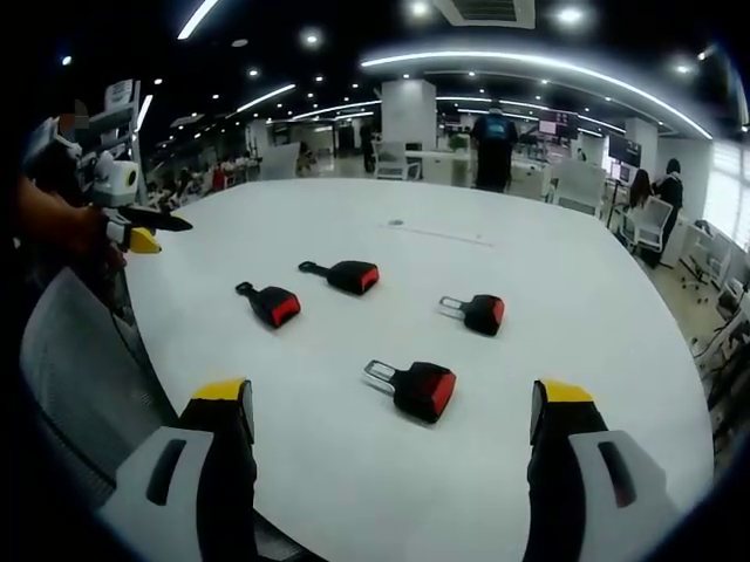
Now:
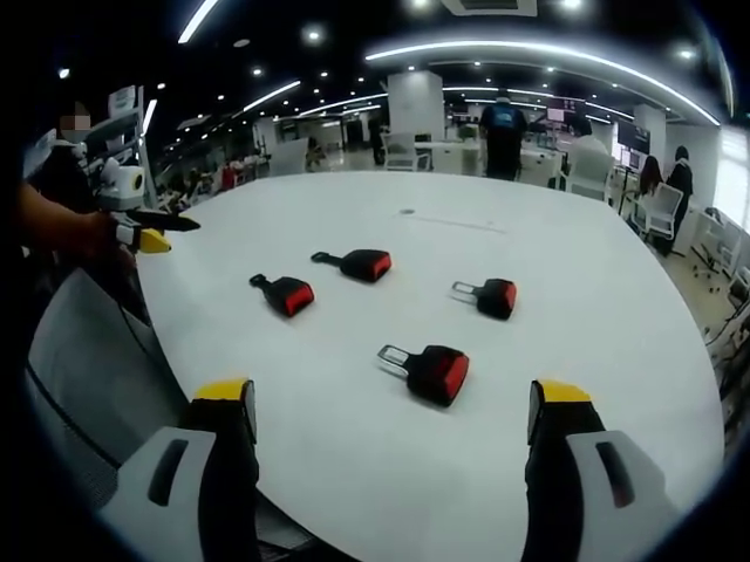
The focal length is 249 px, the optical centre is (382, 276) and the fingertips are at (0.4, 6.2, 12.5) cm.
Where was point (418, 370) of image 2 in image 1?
[405, 386]
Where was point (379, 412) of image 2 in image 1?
[365, 427]
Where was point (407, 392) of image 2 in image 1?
[393, 408]
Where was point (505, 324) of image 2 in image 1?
[492, 340]
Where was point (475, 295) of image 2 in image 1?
[462, 311]
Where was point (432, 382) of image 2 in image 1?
[418, 399]
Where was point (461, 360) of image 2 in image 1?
[447, 377]
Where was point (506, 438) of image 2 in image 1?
[492, 454]
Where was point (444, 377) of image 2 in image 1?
[431, 394]
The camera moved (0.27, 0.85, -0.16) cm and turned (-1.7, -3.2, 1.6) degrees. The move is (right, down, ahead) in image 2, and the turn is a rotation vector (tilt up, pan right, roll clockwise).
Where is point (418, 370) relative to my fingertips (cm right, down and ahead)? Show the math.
Match in image 1: (405, 386)
Lens distortion: small
Without the rotation = (405, 386) rotated by (1.7, 3.2, -1.6) degrees = (422, 377)
Parallax in y = 377 - 370 = 7 px, too small to triangulate
Depth by eye ≈ 21.5 cm
Right of the camera ≈ 3.3 cm
Down from the camera ≈ 8.6 cm
From the fingertips = (right, down, depth) - fingertips = (3.3, 8.6, 21.5) - (0.4, 6.2, 12.5) = (2.9, 2.4, 9.0) cm
Between the fingers? no
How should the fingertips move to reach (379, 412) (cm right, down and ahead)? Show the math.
Match in image 1: (365, 427)
Lens distortion: too large to triangulate
Depth by eye ≈ 20.4 cm
Right of the camera ≈ -0.3 cm
Down from the camera ≈ 12.5 cm
From the fingertips = (right, down, depth) - fingertips = (-0.3, 12.5, 20.4) - (0.4, 6.2, 12.5) = (-0.7, 6.3, 7.9) cm
Between the fingers? no
